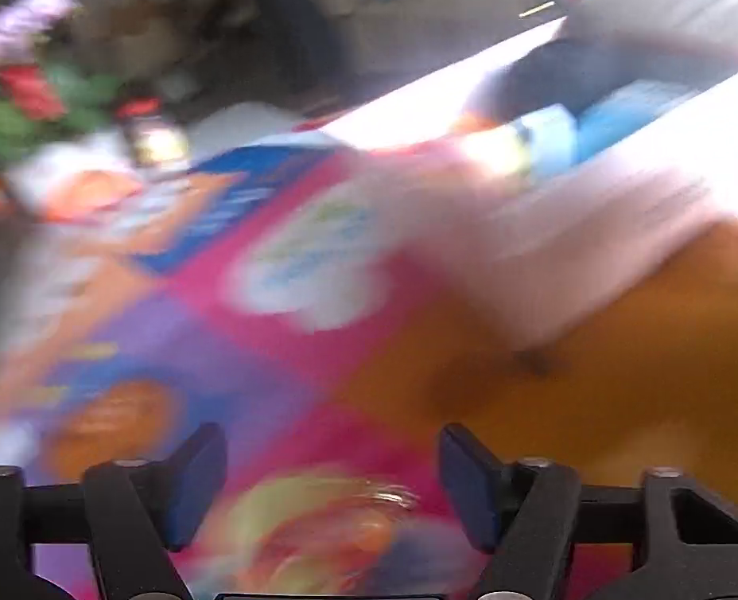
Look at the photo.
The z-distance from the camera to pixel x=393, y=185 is 31.1 cm.
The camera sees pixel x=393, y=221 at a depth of 34.8 cm.
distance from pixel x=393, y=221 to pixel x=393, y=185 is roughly 4.0 cm
